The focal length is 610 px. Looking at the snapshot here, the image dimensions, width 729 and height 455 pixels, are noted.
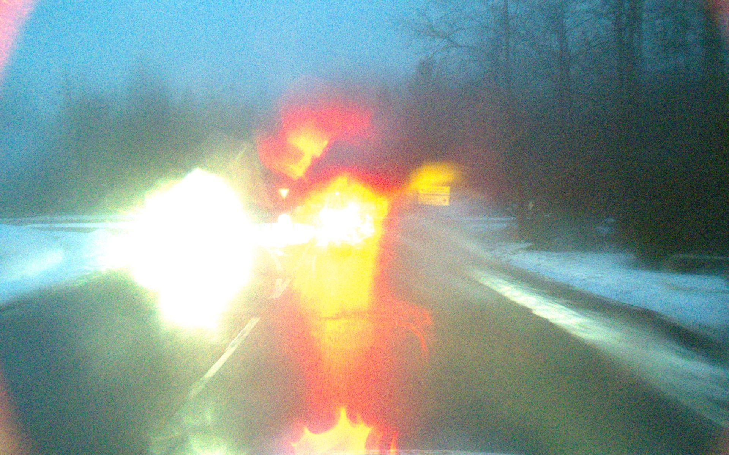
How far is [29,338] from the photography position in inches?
309

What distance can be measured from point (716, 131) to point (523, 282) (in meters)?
4.83

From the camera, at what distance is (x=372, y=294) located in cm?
1186

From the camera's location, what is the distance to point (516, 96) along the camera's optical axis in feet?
110

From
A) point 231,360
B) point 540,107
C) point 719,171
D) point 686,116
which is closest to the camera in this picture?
point 231,360

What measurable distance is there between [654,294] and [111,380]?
1248 cm

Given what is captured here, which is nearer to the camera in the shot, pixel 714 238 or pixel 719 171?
pixel 719 171

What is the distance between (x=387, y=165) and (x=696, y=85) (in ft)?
82.9

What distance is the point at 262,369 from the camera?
622 centimetres

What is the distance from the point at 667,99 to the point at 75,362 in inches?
789

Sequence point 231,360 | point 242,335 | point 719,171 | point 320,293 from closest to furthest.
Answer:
point 231,360
point 242,335
point 719,171
point 320,293

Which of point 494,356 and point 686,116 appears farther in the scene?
point 686,116

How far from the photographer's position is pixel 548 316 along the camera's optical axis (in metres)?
9.62

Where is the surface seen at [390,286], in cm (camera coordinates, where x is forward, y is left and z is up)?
(1354, -44, -131)

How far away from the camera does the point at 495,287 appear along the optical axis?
43.3 ft

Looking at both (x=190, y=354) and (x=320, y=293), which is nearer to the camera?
(x=190, y=354)

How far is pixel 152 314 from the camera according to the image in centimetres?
974

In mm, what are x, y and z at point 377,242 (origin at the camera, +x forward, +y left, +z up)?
(23502, -282, -677)

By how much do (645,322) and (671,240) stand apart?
11095mm

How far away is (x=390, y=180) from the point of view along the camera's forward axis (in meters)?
43.8

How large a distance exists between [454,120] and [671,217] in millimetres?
26041

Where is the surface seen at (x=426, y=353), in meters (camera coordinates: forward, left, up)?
(6.95, -0.64, -1.41)

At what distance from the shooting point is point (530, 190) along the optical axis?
31.2m
